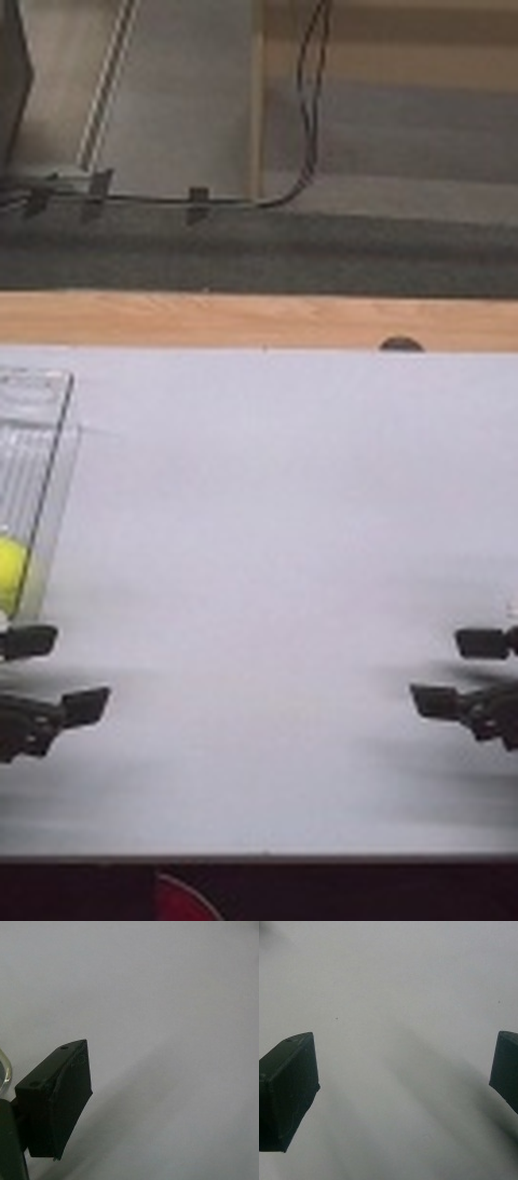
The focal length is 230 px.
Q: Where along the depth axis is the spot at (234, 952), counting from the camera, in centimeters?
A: 25.7
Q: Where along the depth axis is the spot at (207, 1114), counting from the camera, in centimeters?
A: 15.0
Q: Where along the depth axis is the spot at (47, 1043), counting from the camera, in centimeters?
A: 15.8
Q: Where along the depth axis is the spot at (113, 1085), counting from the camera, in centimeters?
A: 15.0
